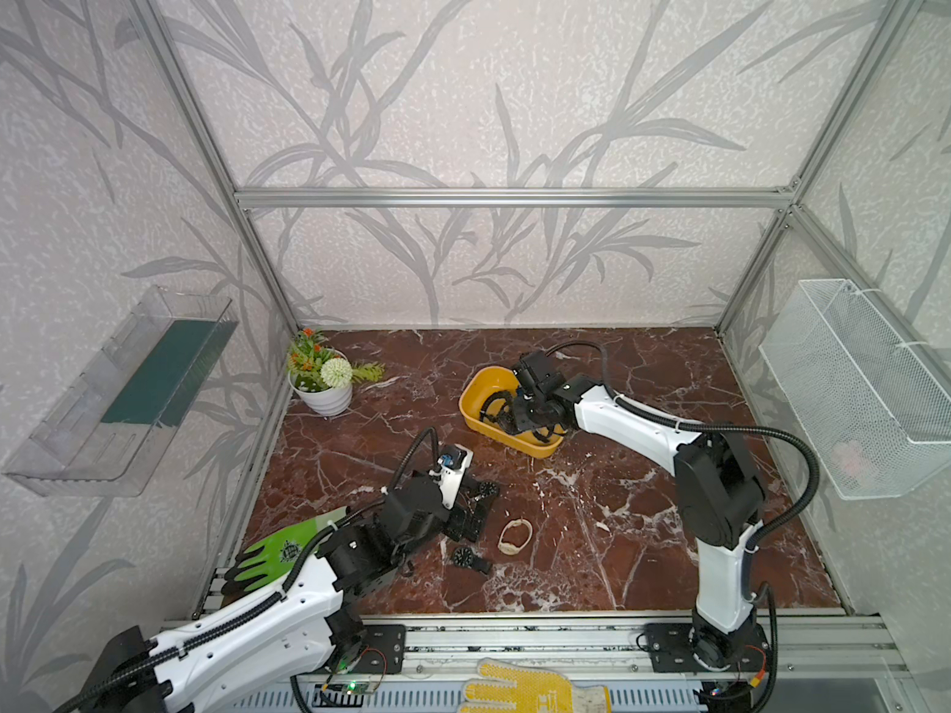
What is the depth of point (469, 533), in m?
0.703
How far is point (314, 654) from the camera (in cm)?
59.7
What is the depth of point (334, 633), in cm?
63.6
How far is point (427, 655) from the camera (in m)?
0.752
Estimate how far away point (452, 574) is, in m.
0.833
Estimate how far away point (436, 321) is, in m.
1.261
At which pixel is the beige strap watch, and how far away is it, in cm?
(509, 548), 83.9 cm
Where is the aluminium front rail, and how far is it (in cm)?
(358, 647), 66.3 cm
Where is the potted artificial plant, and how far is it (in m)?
(322, 377), 0.940 m
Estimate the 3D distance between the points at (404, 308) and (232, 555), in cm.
68.6
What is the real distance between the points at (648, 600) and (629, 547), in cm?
9.5
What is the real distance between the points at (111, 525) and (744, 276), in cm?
137.7
